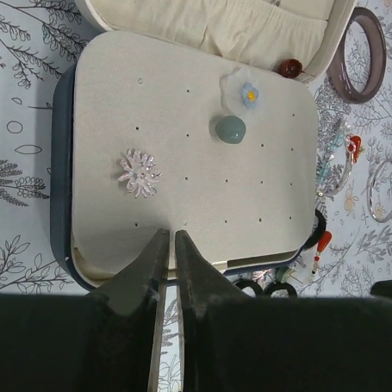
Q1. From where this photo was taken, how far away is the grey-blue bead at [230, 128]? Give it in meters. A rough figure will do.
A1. The grey-blue bead at [230, 128] sits about 0.16 m away.

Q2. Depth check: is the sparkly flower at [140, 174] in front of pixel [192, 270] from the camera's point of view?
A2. no

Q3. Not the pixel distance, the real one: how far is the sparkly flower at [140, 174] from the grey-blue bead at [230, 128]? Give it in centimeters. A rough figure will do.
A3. My estimate is 5 cm.

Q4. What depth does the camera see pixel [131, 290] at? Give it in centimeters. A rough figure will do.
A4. Estimated at 8 cm.

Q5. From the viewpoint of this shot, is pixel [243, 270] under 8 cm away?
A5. no

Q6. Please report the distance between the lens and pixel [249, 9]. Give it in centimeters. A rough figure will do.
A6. Roughly 18 cm from the viewpoint.

